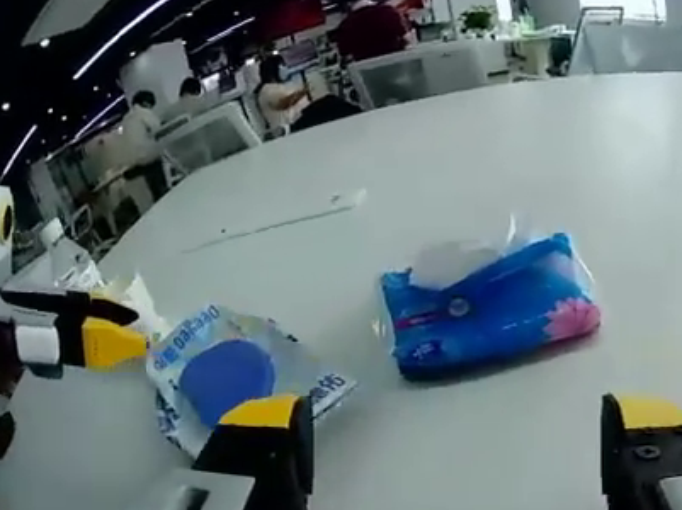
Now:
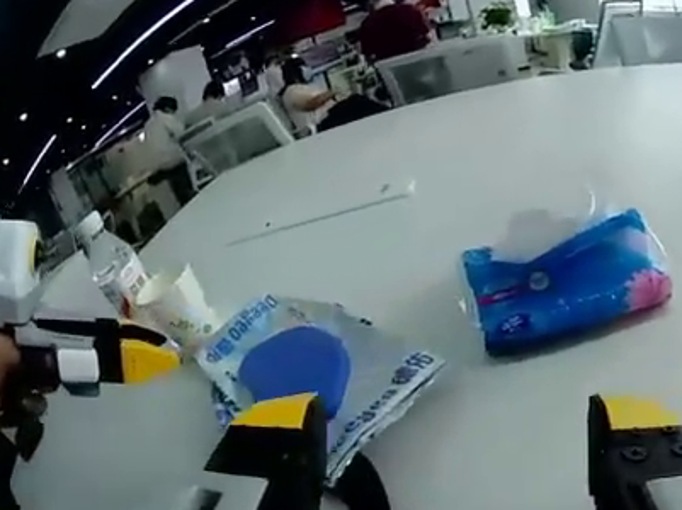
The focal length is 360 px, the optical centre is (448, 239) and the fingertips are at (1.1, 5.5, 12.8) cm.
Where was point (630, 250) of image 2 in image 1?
[558, 276]
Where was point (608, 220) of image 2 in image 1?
[531, 245]
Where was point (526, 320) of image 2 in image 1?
[437, 347]
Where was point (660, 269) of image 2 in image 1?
[588, 297]
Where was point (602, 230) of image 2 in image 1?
[527, 255]
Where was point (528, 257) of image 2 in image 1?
[444, 284]
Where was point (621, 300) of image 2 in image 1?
[541, 329]
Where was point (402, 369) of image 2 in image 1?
[315, 390]
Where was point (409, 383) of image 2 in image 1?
[318, 404]
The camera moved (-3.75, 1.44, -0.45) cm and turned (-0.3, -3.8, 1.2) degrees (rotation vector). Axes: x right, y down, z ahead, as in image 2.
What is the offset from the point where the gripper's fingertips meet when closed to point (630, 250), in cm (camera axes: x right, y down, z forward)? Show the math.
Match in image 1: (558, 276)
Lens distortion: too large to triangulate
Depth by eye ≈ 22.7 cm
Right of the camera ≈ 12.6 cm
Down from the camera ≈ 0.7 cm
Offset = (right, down, depth) - fingertips = (12.6, 0.7, 22.7) - (1.1, 5.5, 12.8) = (11.5, -4.8, 9.9) cm
Is that point where the fingertips would close? no
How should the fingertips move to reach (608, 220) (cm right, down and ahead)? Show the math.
Match in image 1: (531, 245)
Lens distortion: too large to triangulate
Depth by eye ≈ 22.9 cm
Right of the camera ≈ 10.9 cm
Down from the camera ≈ -1.4 cm
Offset = (right, down, depth) - fingertips = (10.9, -1.4, 22.9) - (1.1, 5.5, 12.8) = (9.8, -6.9, 10.1) cm
Is that point where the fingertips would close? no
